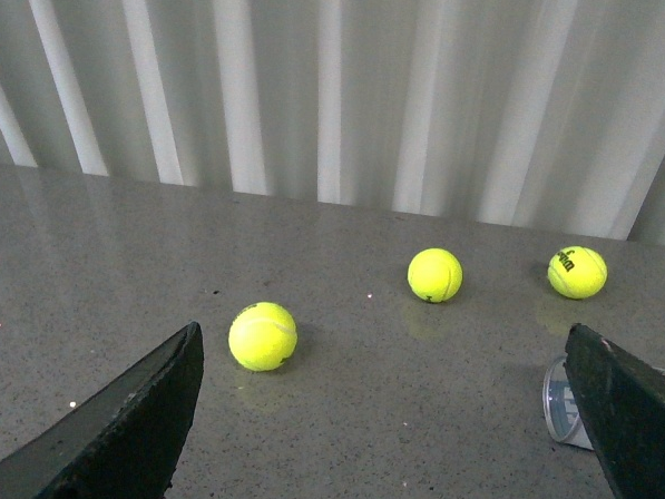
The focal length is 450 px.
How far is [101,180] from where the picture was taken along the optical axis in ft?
2.717

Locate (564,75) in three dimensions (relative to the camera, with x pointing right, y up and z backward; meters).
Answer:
(0.320, 0.241, -0.604)

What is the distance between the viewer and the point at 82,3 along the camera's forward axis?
0.688 m

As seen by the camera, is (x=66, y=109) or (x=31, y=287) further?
(x=66, y=109)

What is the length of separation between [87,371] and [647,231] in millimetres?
833

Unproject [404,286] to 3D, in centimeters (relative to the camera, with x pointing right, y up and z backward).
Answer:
(9.5, -4.9, -58.1)

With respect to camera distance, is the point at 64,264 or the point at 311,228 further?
the point at 311,228

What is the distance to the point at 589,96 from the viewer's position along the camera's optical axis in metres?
0.629

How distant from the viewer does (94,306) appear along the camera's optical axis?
0.527 metres

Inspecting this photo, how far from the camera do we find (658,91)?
592 millimetres

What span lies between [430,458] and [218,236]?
17.18 inches

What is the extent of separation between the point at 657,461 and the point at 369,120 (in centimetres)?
67.2

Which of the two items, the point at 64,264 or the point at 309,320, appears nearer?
the point at 309,320

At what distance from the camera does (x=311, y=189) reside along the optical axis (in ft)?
2.597

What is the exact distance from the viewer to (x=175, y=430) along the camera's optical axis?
8.7cm

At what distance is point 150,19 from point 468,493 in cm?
72.0

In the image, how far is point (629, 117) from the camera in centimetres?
62.4

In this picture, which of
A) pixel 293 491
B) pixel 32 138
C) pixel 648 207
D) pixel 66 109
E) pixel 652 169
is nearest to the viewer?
pixel 293 491

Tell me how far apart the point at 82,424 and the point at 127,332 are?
468mm

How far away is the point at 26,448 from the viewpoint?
0.211ft

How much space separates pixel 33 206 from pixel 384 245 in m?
0.577

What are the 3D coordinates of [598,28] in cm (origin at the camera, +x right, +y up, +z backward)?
(35.4, 29.4, -57.9)

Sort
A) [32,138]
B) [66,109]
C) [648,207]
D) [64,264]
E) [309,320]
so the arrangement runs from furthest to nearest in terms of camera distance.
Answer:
[32,138] → [66,109] → [648,207] → [64,264] → [309,320]
